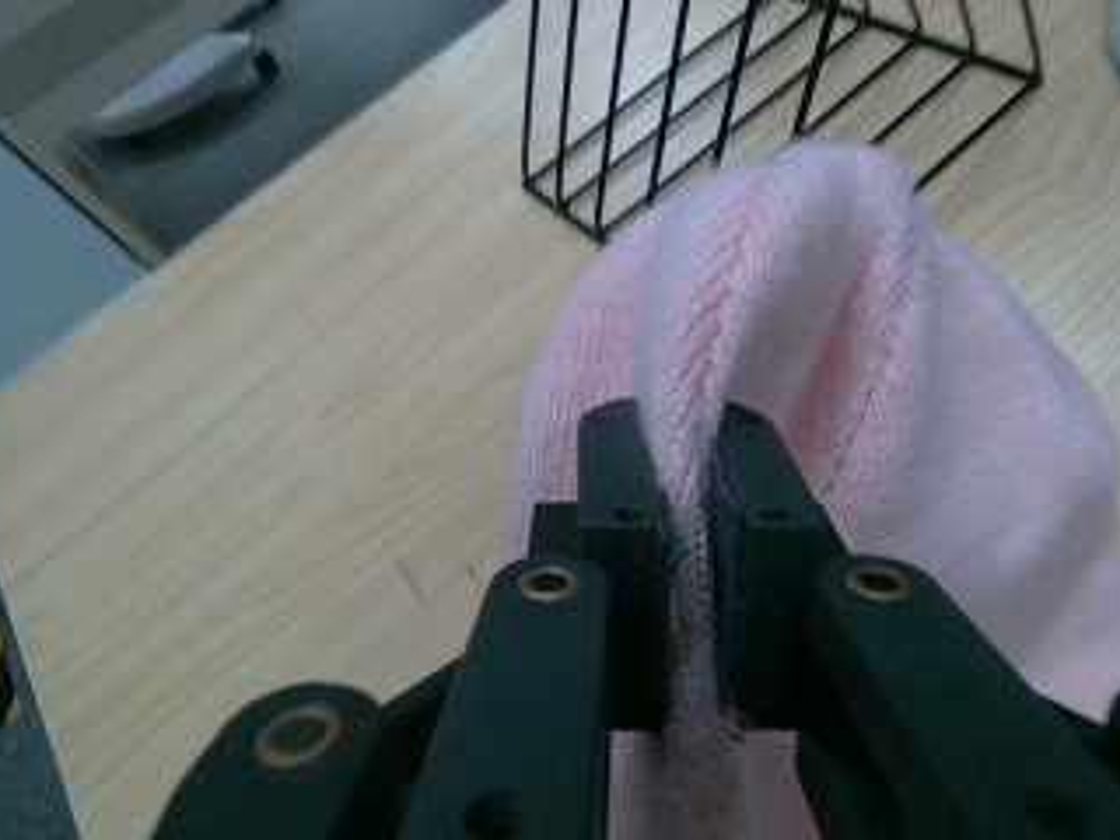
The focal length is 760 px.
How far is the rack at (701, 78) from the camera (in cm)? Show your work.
Physical size ≈ 23.7 cm
Edge pixels: (526, 120), (999, 120)
Apparent size = 999 - 526 = 473 px
Depth = focal length * physical size / apparent size = 760 * 23.7 / 473 = 38.1 cm
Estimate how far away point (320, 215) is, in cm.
43.0
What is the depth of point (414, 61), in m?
1.587
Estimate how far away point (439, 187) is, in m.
0.415
